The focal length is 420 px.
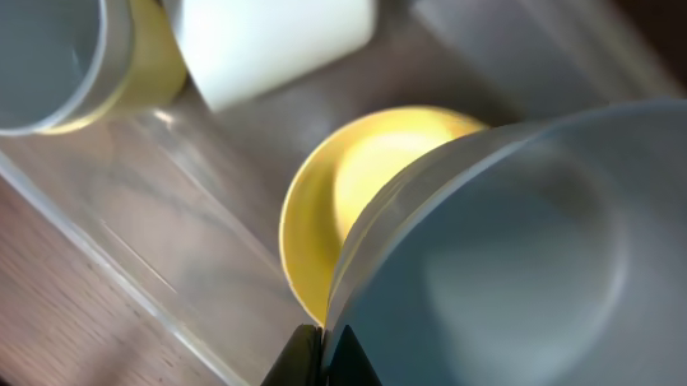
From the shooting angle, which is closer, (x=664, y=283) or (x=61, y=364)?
(x=664, y=283)

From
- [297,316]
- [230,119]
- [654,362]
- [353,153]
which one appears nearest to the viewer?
[654,362]

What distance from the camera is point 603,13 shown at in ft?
0.75

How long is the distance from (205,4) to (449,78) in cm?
13.7

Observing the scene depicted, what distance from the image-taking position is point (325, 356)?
0.252 feet

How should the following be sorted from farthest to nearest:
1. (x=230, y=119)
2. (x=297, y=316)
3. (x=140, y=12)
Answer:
(x=297, y=316), (x=230, y=119), (x=140, y=12)

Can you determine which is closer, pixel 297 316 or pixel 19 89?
pixel 19 89

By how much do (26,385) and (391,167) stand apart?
0.30 m

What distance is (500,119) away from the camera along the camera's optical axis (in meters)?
0.24

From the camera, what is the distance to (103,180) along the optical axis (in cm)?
24.8

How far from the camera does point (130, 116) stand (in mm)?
241

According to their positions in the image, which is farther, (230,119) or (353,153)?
(230,119)

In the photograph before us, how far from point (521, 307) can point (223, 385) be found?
0.698 ft

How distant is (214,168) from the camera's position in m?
0.25

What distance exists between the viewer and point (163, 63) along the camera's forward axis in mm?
183

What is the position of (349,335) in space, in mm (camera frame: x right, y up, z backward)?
(1, -29, -84)

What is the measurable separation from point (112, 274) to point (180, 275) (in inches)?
1.80

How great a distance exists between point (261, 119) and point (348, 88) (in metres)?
0.05

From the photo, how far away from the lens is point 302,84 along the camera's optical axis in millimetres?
237

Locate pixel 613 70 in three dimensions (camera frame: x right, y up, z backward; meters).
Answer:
(0.147, 0.067, -0.235)

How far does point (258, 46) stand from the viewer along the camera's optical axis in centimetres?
16.8

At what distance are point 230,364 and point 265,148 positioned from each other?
0.15 meters

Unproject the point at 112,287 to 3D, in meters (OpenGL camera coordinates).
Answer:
(-0.152, -0.062, -0.261)
